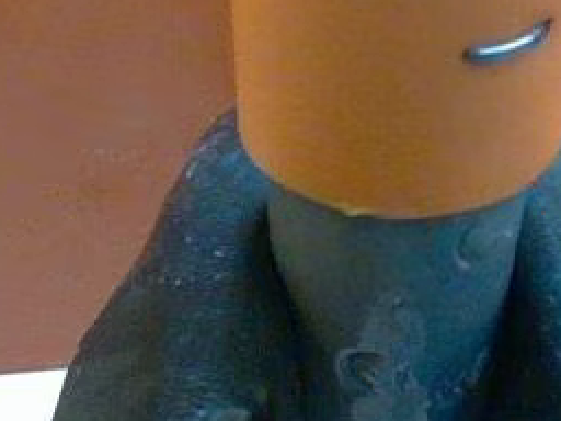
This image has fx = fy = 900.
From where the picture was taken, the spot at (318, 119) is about 5.7 cm away.
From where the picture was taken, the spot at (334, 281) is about 6.6 cm away.
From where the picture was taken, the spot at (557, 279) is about 6.7 cm away.
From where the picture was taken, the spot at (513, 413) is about 7.2 cm away.
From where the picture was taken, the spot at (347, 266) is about 6.4 cm away.
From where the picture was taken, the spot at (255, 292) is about 6.7 cm away.
